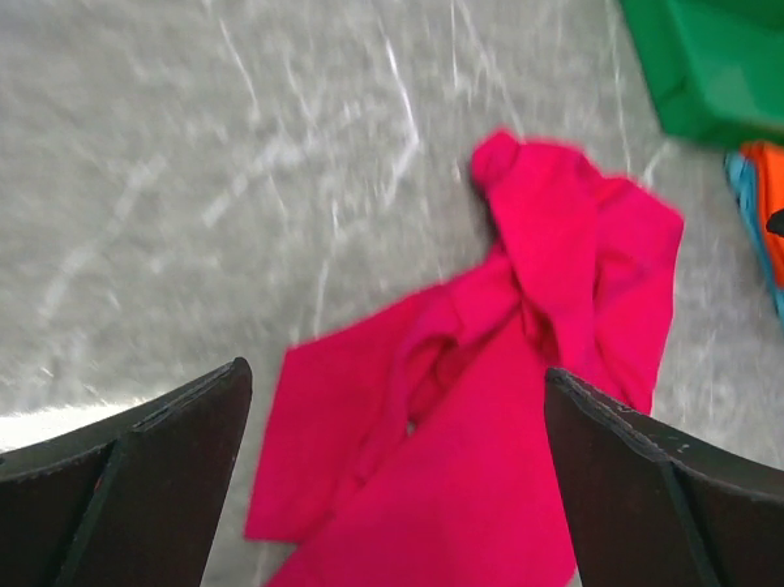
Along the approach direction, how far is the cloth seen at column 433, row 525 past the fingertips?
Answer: Approx. 1.2 cm.
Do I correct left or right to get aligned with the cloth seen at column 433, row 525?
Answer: From what I can see, right.
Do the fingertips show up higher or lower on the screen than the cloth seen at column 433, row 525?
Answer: The fingertips are higher in the shot.
